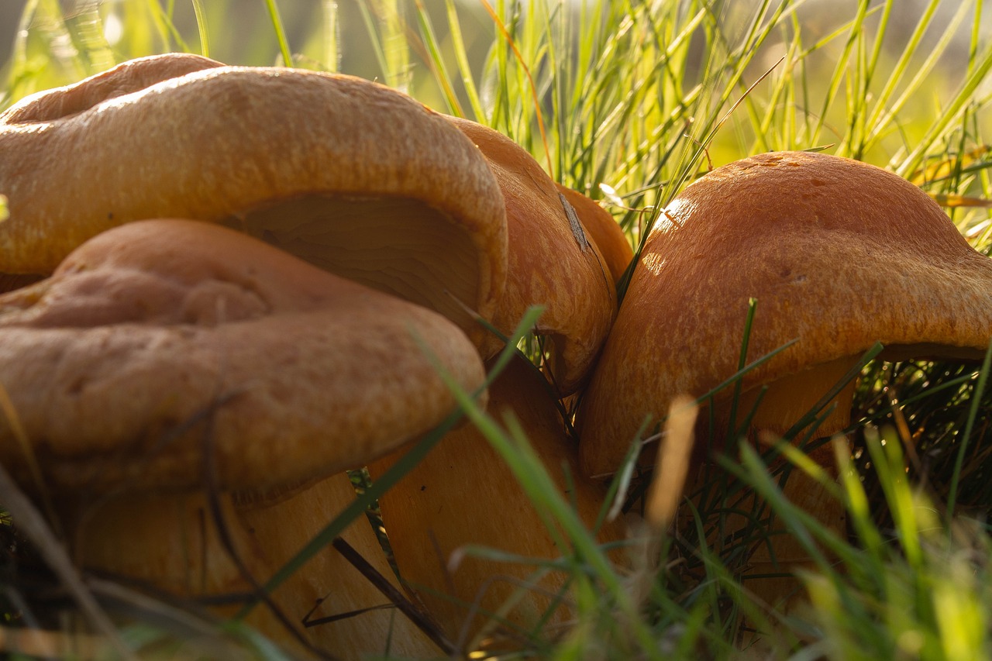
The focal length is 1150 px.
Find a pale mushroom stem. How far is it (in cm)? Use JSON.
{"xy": [262, 551], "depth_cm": 16.4}
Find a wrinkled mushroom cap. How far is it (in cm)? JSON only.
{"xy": [546, 262], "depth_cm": 19.1}
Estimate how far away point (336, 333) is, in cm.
14.3
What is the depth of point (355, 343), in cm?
14.2
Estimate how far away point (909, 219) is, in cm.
19.7
